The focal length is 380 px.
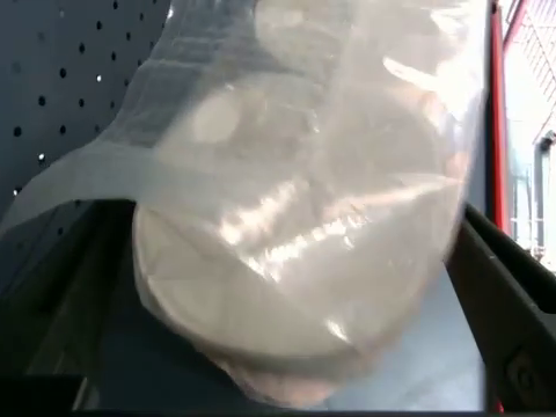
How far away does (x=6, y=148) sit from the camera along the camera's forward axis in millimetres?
212

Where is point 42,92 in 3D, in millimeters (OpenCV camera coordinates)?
(-148, -73, 230)

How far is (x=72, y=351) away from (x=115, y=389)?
0.19 metres

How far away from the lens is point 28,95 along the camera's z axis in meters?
0.22

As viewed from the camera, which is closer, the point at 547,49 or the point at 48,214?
the point at 48,214

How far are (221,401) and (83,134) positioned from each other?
0.678 feet

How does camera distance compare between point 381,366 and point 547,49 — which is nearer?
point 381,366

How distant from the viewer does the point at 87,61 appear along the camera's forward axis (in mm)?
262

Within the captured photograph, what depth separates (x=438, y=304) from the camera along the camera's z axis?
25.6cm

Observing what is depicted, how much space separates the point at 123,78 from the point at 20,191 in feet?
0.41

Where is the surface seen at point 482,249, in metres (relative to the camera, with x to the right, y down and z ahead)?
(0.051, 0.010, 0.098)

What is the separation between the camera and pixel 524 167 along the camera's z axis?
4.218ft

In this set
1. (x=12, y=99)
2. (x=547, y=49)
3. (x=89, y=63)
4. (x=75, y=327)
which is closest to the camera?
(x=75, y=327)

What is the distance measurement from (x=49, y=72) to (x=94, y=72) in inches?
1.61

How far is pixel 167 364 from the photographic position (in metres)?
0.25

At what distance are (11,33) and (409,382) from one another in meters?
0.31

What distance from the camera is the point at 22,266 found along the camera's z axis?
0.772ft

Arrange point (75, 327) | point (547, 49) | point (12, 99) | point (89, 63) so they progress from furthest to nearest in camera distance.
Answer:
point (547, 49)
point (89, 63)
point (12, 99)
point (75, 327)

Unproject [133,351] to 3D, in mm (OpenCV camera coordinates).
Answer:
(-98, 98, 252)

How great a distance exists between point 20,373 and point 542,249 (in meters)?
1.33

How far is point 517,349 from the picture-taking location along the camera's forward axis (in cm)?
8.6

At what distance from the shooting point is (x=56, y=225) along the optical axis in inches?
10.09

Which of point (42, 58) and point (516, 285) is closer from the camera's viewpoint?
point (516, 285)
